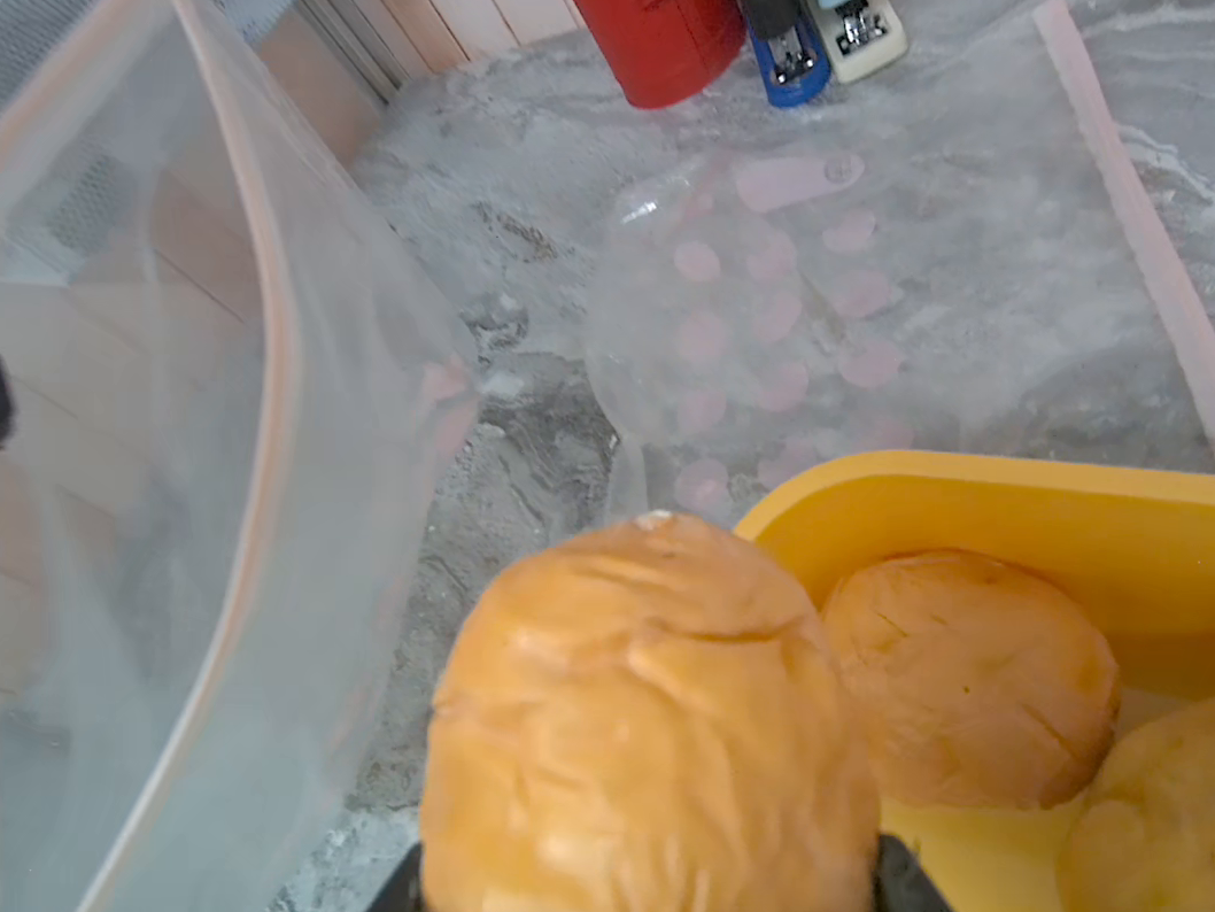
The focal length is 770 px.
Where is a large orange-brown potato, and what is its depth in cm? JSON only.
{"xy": [652, 793], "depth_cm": 7.2}
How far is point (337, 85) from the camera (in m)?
0.728
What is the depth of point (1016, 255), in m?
0.322
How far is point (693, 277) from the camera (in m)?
0.411
